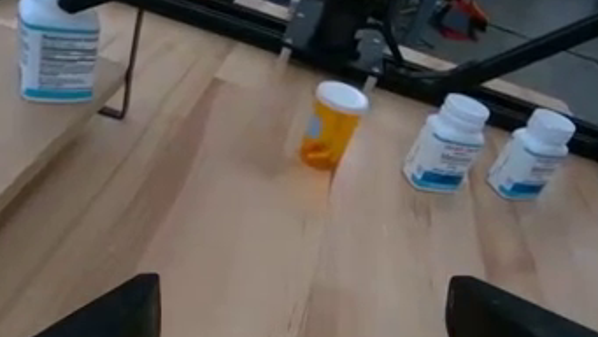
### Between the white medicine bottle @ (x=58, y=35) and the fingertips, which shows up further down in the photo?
The fingertips.

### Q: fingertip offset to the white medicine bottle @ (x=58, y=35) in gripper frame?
14.3 centimetres to the left, then 3.5 centimetres up, then 28.2 centimetres forward.

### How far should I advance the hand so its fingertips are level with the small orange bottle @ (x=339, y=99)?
Approximately 39.2 centimetres.

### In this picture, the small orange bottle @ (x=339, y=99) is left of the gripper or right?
Right.

